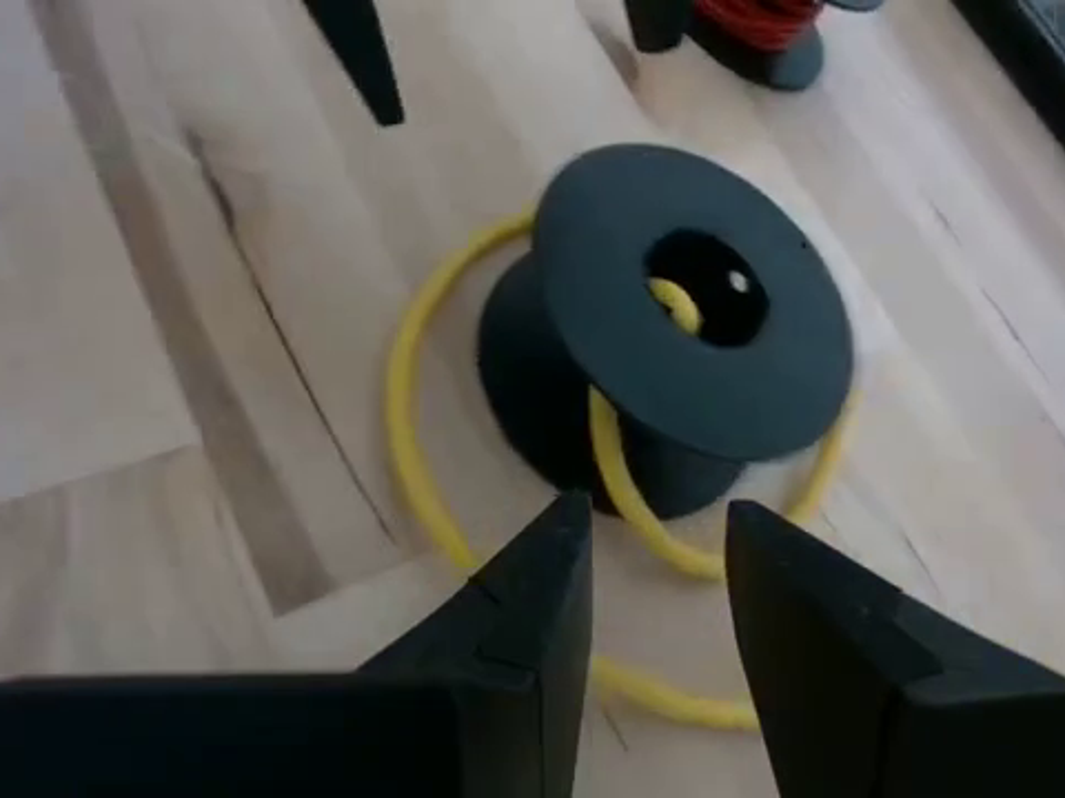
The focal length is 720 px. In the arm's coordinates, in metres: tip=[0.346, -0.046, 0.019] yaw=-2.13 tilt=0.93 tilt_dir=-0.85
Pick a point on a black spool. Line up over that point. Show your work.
Black spool: pixel (728, 395)
Going straight down, the gripper lands at: (592, 579)
Gap right in the image ≈ 0.011 m
Gap up in the image ≈ 0.024 m
Image right, in the arm's axes = (cos(yaw), sin(yaw)) = (cos(-2.13), sin(-2.13)) = (-0.531, -0.848)
Image up, in the arm's axes = (-sin(yaw), cos(yaw)) = (0.848, -0.531)
Move = gap right · image right + gap up · image up = 0.011 · (-0.531, -0.848) + 0.024 · (0.848, -0.531) = (0.015, -0.022) m
New position = tip + move = (0.346, -0.046) + (0.015, -0.022) = (0.361, -0.068) m
Length of the move = √(0.015² + (-0.022)²) = 0.027 m
Lined up before the move (within 0.02 m)? 0.027 ≥ 0.02, so no
